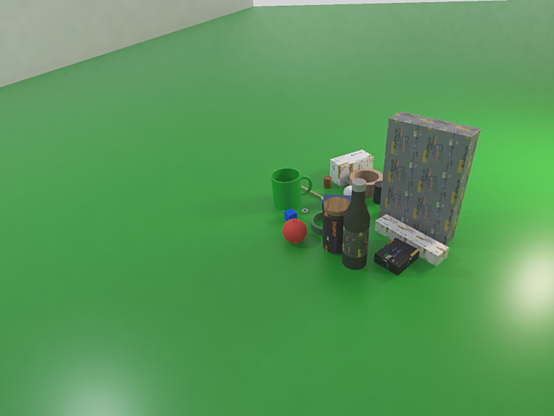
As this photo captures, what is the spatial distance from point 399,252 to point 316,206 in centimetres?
31.2

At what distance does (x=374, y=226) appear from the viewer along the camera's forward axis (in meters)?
1.04

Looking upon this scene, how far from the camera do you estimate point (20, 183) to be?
1411mm

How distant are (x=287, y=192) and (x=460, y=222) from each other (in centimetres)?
48.5

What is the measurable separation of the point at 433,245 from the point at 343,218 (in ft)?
0.77

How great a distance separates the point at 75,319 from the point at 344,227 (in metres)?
0.64

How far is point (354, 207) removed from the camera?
0.83 meters

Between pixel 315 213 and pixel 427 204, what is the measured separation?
0.986 feet

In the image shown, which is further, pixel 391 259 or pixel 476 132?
pixel 391 259

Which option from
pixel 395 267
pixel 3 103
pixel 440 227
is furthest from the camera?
pixel 3 103

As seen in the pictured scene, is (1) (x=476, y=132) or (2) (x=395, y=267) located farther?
(2) (x=395, y=267)

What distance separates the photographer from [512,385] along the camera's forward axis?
25.72 inches

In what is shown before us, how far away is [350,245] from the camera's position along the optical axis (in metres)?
0.87

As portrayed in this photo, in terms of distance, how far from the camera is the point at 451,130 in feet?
2.68

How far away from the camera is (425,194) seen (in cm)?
92.4

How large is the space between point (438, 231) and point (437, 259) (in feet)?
0.29

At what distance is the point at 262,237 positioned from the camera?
3.415 ft

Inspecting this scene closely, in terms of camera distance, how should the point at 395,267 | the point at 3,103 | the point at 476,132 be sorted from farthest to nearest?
the point at 3,103, the point at 395,267, the point at 476,132

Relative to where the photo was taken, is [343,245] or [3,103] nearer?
[343,245]

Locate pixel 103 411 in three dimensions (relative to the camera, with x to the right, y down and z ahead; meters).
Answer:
(-0.309, 0.362, 0.668)

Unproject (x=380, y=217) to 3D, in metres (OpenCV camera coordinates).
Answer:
(0.292, 0.026, 1.059)

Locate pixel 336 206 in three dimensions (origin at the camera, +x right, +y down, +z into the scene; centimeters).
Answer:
(14.2, -0.4, 90.3)

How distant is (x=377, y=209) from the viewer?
1.11 m
